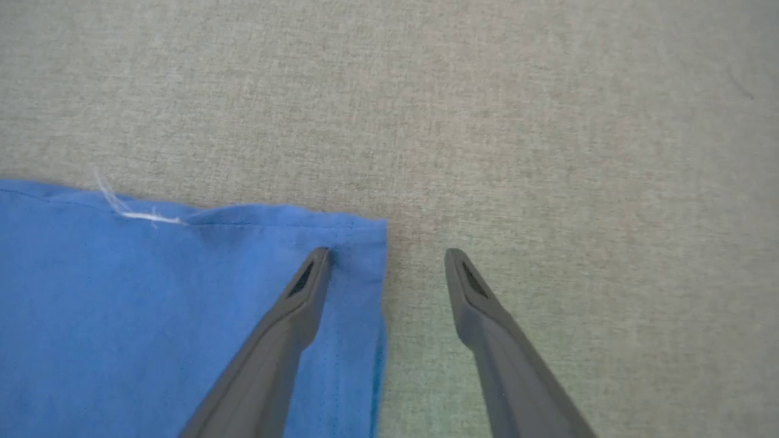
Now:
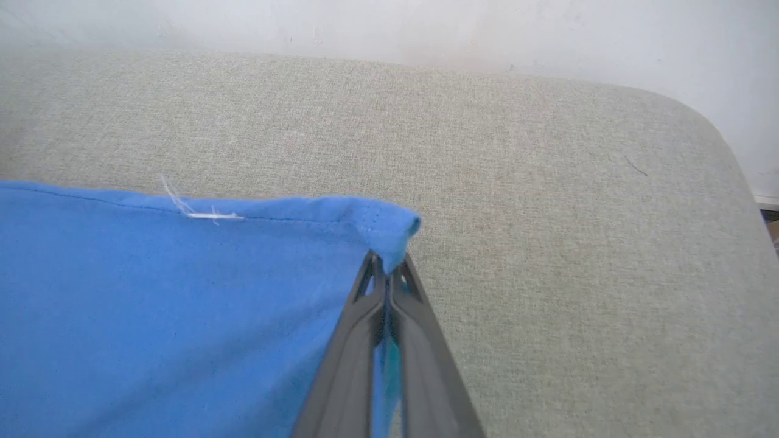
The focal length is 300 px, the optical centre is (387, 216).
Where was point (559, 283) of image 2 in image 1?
[632, 255]
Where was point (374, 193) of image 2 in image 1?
[370, 119]
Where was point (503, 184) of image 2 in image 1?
[562, 105]
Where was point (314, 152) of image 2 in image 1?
[277, 54]
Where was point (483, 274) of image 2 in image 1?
[528, 242]
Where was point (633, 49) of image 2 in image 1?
out of view
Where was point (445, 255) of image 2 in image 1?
[475, 216]
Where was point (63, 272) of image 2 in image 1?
out of view
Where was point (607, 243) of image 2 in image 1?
[698, 197]
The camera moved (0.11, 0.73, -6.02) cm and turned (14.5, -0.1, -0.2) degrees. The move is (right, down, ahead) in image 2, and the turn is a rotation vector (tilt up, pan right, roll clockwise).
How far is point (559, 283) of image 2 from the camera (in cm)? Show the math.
Match in image 1: (632, 255)
Lens distortion: small
Corrected for the turn = (632, 255) rotated by (-14.5, 0.1, 0.2) degrees = (650, 338)
Disparity in x = 650 - 559 = 91 px
Pixels from centre = 650 - 387 = 263 px
Depth = (focal length * move right - pixels from centre * move ahead) / disparity = (300 * 0.11 - 263 * (-6.02)) / 91 = (33 - (-1583.26)) / 91 = 1616.26 / 91 = 17.8 cm
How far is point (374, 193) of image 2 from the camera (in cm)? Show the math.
Match in image 1: (370, 119)
Lens distortion: small
Corrected for the turn = (370, 119) rotated by (-14.5, 0.1, 0.2) degrees = (372, 198)
Disparity in y = 198 - 193 = 5 px, too small to triangulate
Depth ~ 19.6 cm
